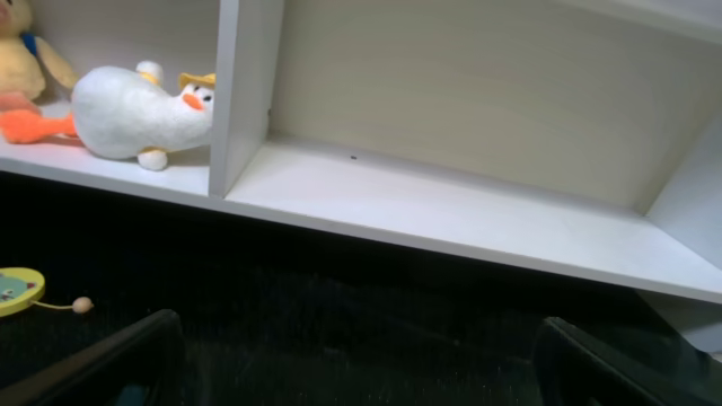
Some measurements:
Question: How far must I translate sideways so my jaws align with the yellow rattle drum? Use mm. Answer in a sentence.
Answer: Compared with the fingertips, the yellow rattle drum sits off to the side by 251 mm to the left.

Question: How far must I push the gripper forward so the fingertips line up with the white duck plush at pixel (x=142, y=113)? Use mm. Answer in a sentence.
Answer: Along the gripper's pointing direction, the white duck plush lies ahead of the fingertips by 198 mm.

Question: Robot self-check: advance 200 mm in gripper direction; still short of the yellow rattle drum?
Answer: No

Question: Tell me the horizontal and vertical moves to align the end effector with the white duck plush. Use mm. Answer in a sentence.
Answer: Before approaching the white duck plush, the arm must first move 165 mm to the left and 5 mm up.

